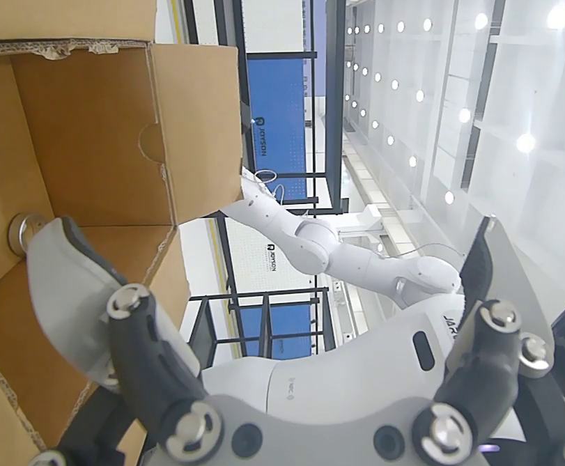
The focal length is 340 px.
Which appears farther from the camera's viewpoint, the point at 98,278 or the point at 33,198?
the point at 33,198

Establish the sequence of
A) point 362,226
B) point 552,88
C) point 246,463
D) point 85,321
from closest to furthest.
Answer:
point 246,463, point 85,321, point 552,88, point 362,226

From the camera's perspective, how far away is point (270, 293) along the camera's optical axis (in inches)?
78.15

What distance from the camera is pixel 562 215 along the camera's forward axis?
3.614m

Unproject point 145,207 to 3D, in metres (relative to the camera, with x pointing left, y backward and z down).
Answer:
(0.178, -0.454, -0.034)

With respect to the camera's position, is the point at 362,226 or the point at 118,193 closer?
the point at 118,193

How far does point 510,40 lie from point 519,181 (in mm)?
1902

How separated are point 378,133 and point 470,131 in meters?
2.223

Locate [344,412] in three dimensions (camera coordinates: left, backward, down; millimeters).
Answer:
(-89, -490, 259)

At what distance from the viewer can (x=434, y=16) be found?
499.8 cm

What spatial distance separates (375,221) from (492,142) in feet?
8.020

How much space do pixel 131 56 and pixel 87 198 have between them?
0.189 meters

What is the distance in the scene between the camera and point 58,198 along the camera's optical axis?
44.5cm

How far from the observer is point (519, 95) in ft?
12.775

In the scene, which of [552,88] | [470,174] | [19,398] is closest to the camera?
[19,398]

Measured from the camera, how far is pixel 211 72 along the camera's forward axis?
39.5 cm

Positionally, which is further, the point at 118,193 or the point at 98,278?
the point at 118,193

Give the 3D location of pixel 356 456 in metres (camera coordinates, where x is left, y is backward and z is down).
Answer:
(-0.013, -0.060, 0.040)

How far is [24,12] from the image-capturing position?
169mm

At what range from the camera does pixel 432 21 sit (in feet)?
16.551

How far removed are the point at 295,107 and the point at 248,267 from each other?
187.0cm

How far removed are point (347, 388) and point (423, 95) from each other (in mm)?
6172

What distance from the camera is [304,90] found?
299.9cm
